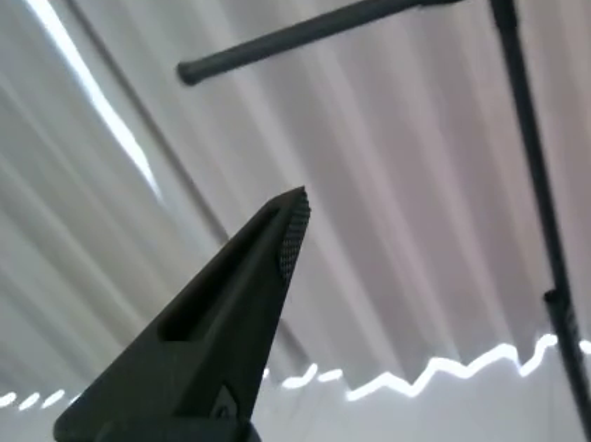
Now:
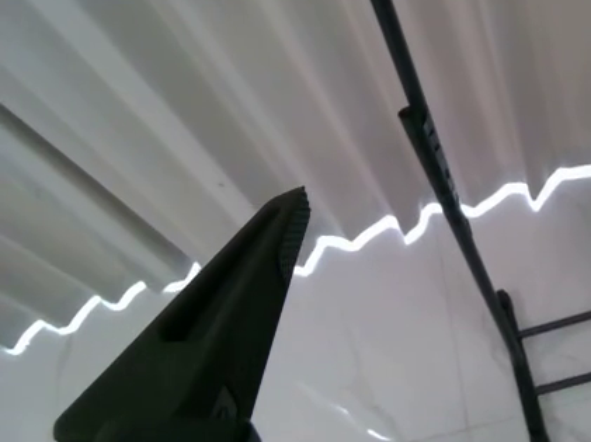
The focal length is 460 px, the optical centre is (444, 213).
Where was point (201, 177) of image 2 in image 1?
[343, 289]
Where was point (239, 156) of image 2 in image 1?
[379, 277]
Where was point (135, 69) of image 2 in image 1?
[316, 197]
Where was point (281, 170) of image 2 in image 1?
[415, 297]
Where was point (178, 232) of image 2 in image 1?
[312, 333]
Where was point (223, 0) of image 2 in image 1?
[397, 152]
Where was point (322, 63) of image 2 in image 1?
[468, 208]
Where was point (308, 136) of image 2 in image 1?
[442, 268]
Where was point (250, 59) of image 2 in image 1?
[407, 199]
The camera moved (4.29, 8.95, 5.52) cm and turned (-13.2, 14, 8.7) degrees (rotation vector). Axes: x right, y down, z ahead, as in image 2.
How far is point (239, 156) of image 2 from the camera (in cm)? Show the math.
Same point in image 1: (379, 277)
Lens distortion: small
Without the rotation = (379, 277) rotated by (13.2, -14, -8.7) degrees = (262, 190)
Shift in y = 190 - 156 = 34 px
Pixels from centre = 190 - 213 = -23 px
Depth = (focal length · move down - pixels from centre · move ahead) / shift = (460 · 8.95 - (-23) · 5.52) / 34 = (4117 - (-126.96)) / 34 = 4243.96 / 34 = 124.8 cm
